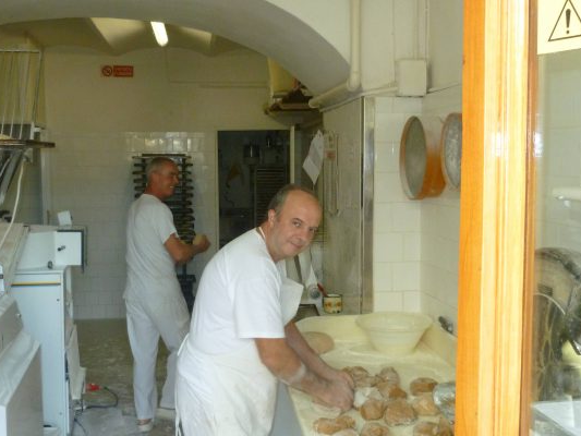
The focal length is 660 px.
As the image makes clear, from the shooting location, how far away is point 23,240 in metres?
3.55

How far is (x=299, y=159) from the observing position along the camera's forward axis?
5570mm

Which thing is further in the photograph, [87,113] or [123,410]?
[87,113]

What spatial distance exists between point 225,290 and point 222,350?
224mm

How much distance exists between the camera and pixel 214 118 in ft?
22.5

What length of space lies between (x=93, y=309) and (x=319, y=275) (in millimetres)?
3572

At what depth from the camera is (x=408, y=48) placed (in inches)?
120

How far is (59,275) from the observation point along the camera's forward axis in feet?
11.7

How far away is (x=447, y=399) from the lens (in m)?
1.71

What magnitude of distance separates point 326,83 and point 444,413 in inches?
85.3

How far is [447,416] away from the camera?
1.93m

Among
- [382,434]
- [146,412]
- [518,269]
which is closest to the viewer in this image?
[518,269]

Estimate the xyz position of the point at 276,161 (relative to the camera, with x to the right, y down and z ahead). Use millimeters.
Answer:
(-152, -604, 7049)

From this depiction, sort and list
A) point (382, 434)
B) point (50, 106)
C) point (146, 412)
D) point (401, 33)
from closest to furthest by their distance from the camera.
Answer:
point (382, 434), point (401, 33), point (146, 412), point (50, 106)

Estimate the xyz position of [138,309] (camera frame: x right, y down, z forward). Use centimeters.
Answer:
(-97, 58, 422)

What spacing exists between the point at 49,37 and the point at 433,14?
4438mm

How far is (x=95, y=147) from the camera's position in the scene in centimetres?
667

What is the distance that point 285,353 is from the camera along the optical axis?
2.18m

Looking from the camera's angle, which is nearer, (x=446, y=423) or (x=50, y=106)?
(x=446, y=423)

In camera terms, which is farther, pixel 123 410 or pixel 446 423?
pixel 123 410

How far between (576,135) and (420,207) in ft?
6.72

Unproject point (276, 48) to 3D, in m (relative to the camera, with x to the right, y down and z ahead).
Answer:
(-0.08, -0.96, 3.71)

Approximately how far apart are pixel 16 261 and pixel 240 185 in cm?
392
